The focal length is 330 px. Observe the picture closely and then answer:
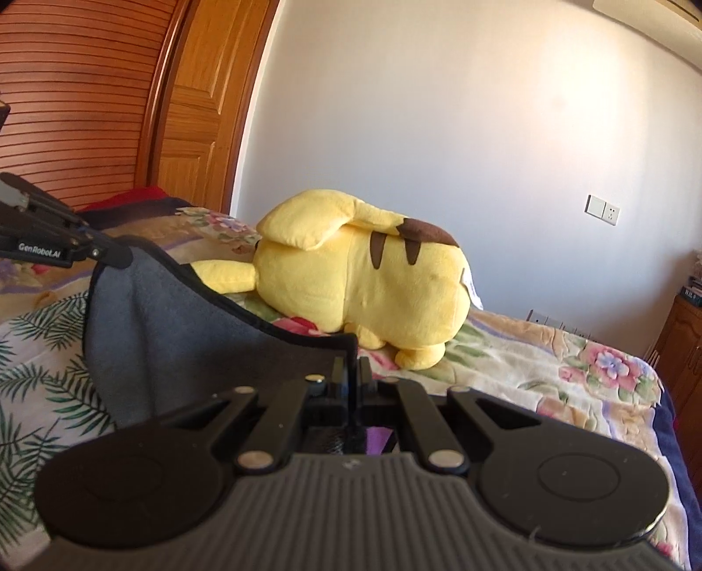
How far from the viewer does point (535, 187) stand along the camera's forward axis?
1.207m

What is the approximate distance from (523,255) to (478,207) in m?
0.297

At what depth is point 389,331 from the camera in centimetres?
49.6

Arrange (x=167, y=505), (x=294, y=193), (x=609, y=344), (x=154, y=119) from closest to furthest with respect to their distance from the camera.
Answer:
(x=167, y=505)
(x=154, y=119)
(x=609, y=344)
(x=294, y=193)

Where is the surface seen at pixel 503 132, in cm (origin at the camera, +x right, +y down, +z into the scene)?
(65.9, -68.3, 119.9)

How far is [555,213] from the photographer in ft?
3.924

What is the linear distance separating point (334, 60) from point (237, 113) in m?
0.616

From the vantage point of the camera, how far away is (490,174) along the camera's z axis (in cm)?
127.5

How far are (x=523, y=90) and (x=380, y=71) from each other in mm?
684

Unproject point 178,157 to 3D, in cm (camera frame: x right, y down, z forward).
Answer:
(-85.1, -64.1, 132.7)

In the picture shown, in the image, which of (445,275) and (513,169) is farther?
(513,169)

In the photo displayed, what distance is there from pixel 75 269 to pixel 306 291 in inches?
17.73

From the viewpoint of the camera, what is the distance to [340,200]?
0.522 m

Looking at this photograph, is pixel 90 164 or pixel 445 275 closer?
pixel 445 275

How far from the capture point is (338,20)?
1305 mm

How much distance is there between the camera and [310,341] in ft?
0.554

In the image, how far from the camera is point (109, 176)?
25.74 inches
